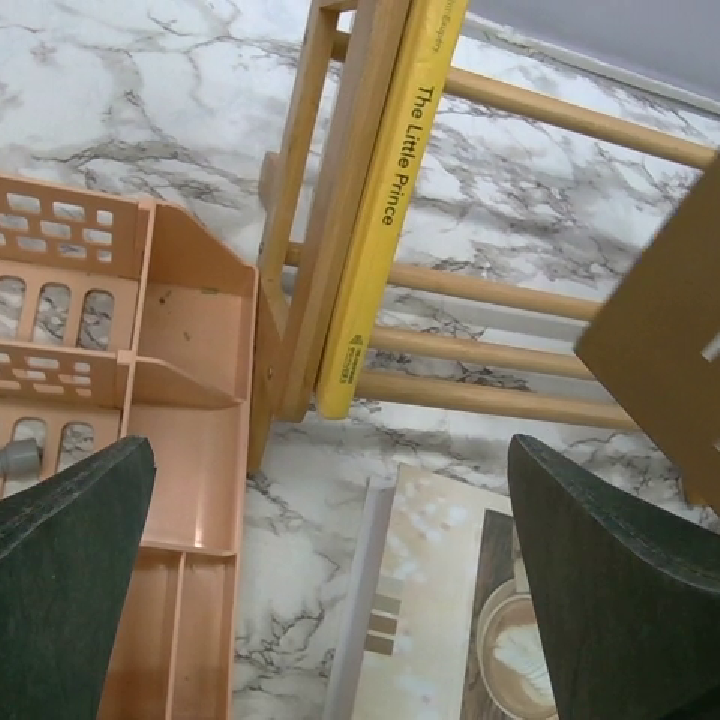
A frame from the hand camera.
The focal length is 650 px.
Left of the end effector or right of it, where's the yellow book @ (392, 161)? Right
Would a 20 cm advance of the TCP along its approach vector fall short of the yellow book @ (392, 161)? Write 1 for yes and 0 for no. 0
